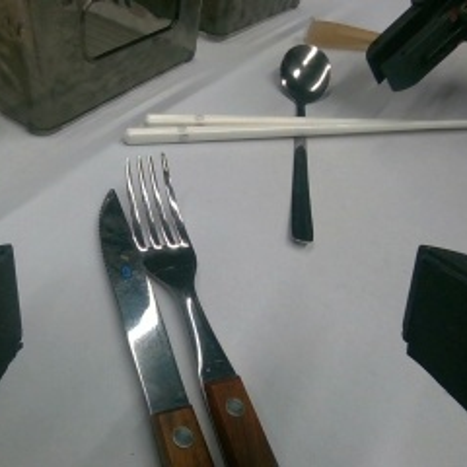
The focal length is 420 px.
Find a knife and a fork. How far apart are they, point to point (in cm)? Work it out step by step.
Knife: pixel (178, 432), depth: about 12.5 cm
Fork: pixel (160, 238), depth: about 18.6 cm
Difference in the image plane: about 5.8 cm
Depth difference = 18.6 - 12.5 = 6.1 cm
Straight-line distance = sqrt(difference in the image plane^2 + depth difference^2) = sqrt(5.8^2 + 6.1^2) = 8.4 cm
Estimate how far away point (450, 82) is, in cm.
33.0
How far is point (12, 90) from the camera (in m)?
0.219
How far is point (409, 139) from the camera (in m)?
0.270
